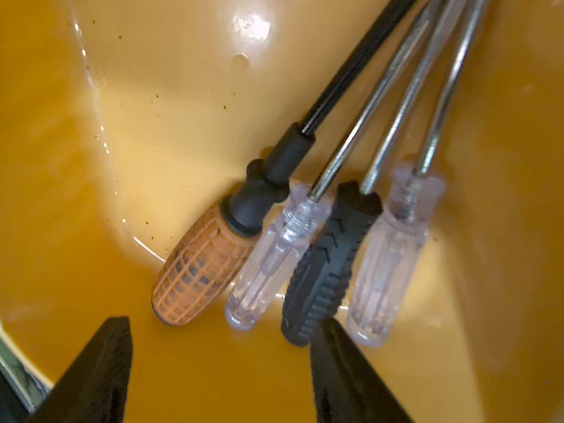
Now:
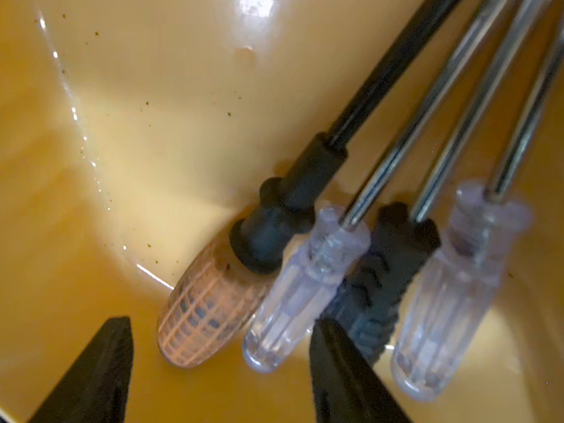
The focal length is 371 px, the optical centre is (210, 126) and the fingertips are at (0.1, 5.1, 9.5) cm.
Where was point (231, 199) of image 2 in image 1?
[221, 178]
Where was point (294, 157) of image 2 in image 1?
[274, 142]
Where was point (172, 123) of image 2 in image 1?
[177, 112]
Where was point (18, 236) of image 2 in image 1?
[36, 204]
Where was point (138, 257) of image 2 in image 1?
[135, 232]
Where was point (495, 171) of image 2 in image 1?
[420, 153]
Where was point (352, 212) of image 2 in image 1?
[317, 187]
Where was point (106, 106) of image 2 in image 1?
[121, 98]
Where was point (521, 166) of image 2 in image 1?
[436, 149]
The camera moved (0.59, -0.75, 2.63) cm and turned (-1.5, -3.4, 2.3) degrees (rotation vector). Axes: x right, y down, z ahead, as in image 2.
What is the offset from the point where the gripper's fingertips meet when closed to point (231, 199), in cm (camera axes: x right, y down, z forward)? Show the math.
Match in image 1: (221, 178)
Lens distortion: small
Corrected for the turn = (221, 178) rotated by (1.5, 3.4, -2.3) degrees = (245, 167)
Shift in y = 167 - 199 = -32 px
Pixels from centre = 167 - 126 = 41 px
Depth = (focal length · move down - pixels from centre · move ahead) / shift = (371 · (-0.75) - 41 · 2.63) / (-32) = (-278.25 - 107.83) / (-32) = -386.08 / (-32) = 12.1 cm
Right of the camera ≈ 0.7 cm
Down from the camera ≈ 2.2 cm
From the fingertips = (right, down, depth) - fingertips = (0.7, 2.2, 12.1) - (0.1, 5.1, 9.5) = (0.6, -2.9, 2.6) cm
Between the fingers? no
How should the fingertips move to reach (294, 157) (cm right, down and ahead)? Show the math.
Match in image 1: (274, 142)
Lens distortion: small
Corrected for the turn = (274, 142) rotated by (1.5, 3.4, -2.3) degrees = (297, 129)
Shift in y = 129 - 157 = -28 px
Pixels from centre = 129 - 126 = 3 px
Depth = (focal length · move down - pixels from centre · move ahead) / shift = (371 · (-0.75) - 3 · 2.63) / (-28) = (-278.25 - 7.89) / (-28) = -286.14 / (-28) = 10.2 cm
Right of the camera = (x - centre x) · depth / focal length = (294 - 210) · 10.2 / 371 = 2.3 cm
Down from the camera = (y - centre y) · depth / focal length = (157 - 126) · 10.2 / 371 = 0.9 cm
From the fingertips = (right, down, depth) - fingertips = (2.3, 0.9, 10.2) - (0.1, 5.1, 9.5) = (2.2, -4.2, 0.7) cm
Between the fingers? no
